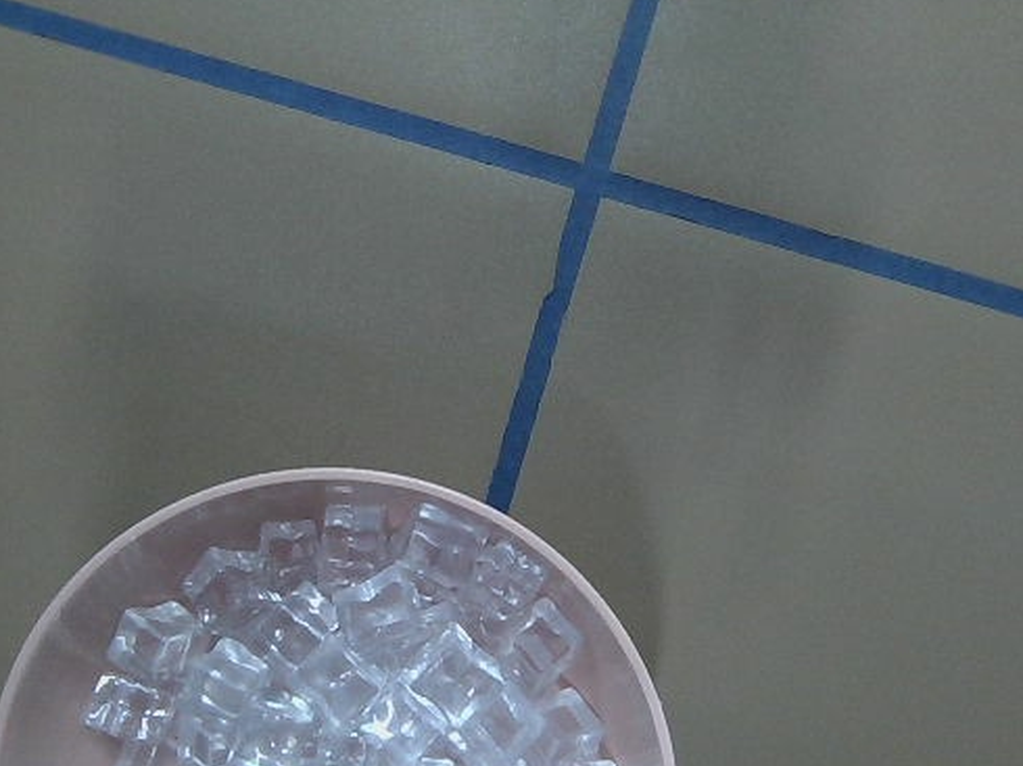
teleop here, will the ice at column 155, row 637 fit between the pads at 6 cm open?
yes
